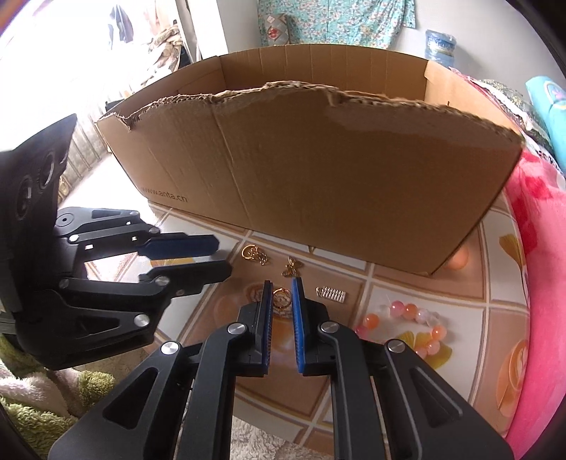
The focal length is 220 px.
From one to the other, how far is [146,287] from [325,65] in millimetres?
300

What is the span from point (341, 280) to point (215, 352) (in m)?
0.097

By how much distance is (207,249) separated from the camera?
155mm

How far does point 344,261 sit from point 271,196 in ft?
0.220

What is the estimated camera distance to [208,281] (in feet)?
0.430

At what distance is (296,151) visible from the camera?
9.2cm

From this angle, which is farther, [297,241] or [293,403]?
[297,241]

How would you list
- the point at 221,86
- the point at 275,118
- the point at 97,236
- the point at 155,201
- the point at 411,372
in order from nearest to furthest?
the point at 411,372 < the point at 275,118 < the point at 97,236 < the point at 155,201 < the point at 221,86

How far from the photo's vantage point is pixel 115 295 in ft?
0.262

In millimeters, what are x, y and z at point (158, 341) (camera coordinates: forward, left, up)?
(124, 87, -78)

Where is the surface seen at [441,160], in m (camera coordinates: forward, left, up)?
(0.064, -0.063, 0.028)

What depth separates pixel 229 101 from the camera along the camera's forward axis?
0.080 meters

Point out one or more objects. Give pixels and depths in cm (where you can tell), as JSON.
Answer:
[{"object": "pink-orange bead bracelet", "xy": [407, 326]}, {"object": "open cardboard box", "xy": [318, 170], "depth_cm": 9.6}, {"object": "silver clasp", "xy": [331, 294], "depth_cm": 13.3}, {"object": "pink blanket", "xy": [538, 248]}, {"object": "orange ball", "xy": [460, 262], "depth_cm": 12.1}, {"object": "gold ring", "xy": [282, 299]}]

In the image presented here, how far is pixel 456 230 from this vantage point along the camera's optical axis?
3.35 inches

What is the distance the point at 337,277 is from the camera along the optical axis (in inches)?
5.51

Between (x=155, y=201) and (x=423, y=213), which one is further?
(x=155, y=201)

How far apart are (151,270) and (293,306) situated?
83 mm

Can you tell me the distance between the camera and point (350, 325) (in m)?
0.120
